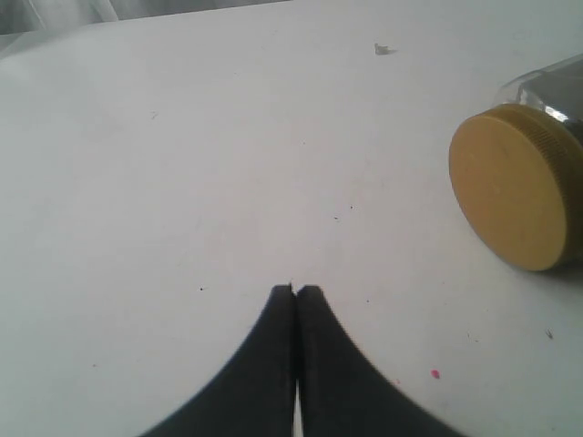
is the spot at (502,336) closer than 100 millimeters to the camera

no

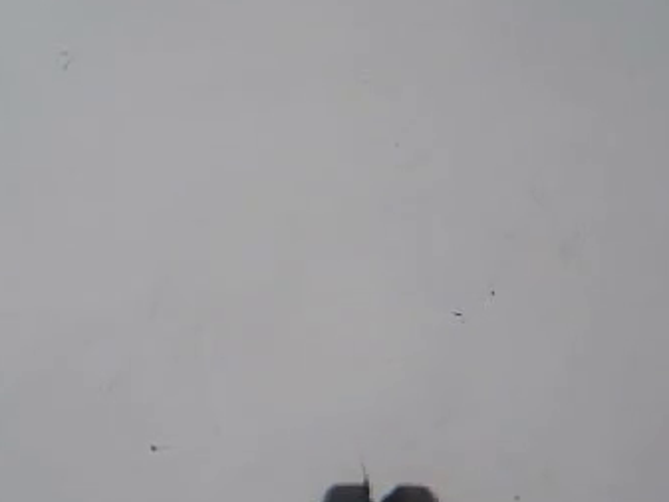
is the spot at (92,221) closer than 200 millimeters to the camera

no

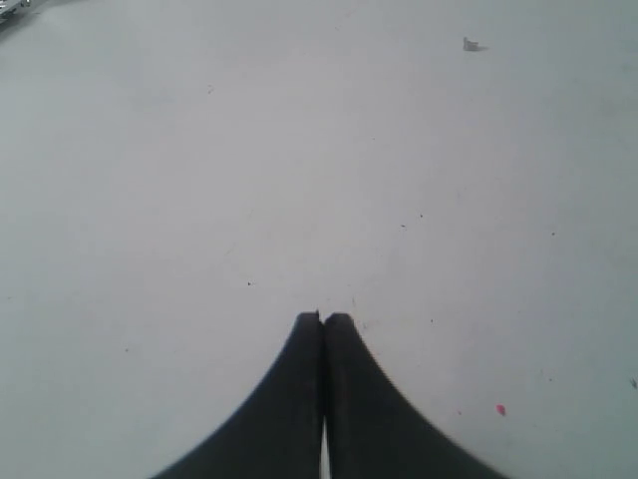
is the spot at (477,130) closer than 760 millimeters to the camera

yes

